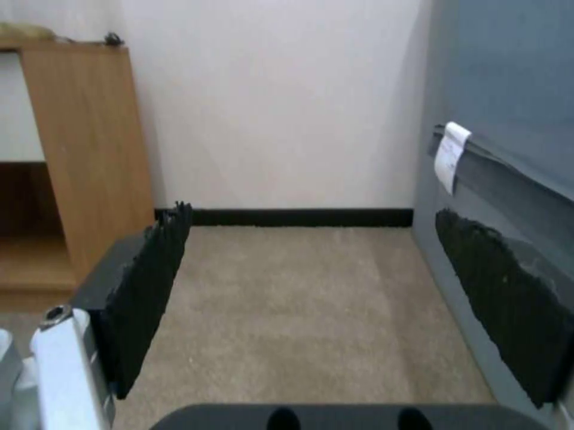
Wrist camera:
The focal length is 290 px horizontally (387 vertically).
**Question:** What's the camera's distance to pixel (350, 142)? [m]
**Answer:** roughly 0.907 metres

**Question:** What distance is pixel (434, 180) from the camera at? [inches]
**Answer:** roughly 29.0 inches

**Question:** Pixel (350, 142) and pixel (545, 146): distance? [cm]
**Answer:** roughly 51.2 centimetres

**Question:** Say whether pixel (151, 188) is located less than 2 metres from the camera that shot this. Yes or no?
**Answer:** yes

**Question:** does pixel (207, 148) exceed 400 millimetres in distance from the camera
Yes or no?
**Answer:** yes

